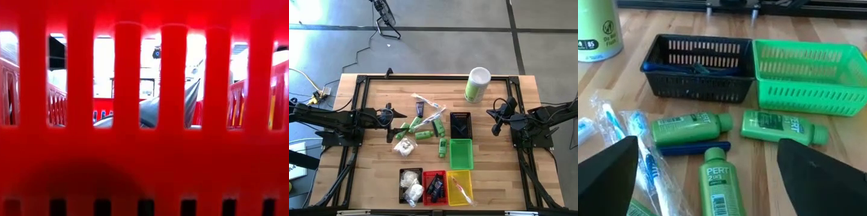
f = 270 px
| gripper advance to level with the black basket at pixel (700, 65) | 32.3 centimetres |
